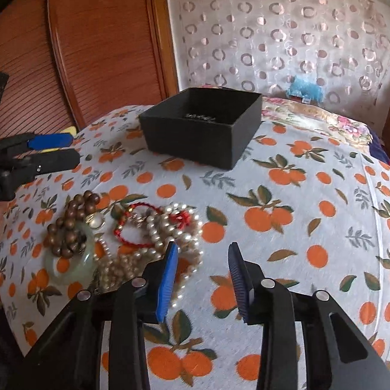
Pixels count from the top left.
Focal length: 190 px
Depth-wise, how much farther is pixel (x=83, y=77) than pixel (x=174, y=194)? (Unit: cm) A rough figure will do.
48 cm
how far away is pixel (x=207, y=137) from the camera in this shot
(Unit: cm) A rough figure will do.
19 cm
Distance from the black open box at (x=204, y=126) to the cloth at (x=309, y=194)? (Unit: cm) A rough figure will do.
13 cm
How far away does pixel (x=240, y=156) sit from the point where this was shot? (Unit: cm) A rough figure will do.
22 cm
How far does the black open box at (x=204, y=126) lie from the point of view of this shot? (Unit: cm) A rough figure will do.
18 cm
